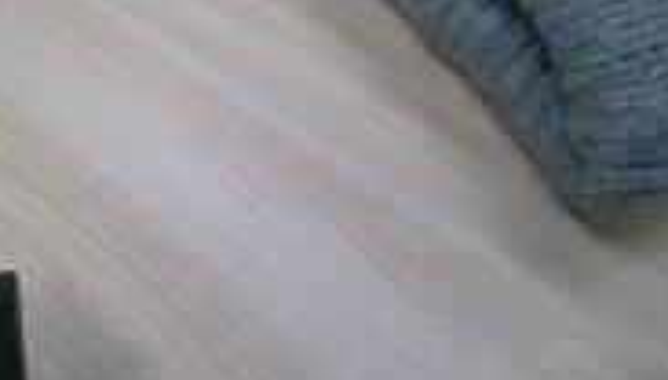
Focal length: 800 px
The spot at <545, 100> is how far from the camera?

115 millimeters

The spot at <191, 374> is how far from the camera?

103 millimeters

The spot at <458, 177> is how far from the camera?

122 millimeters

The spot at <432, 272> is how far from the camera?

113 millimeters

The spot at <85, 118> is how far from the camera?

123 millimeters

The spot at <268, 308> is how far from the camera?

109 millimeters

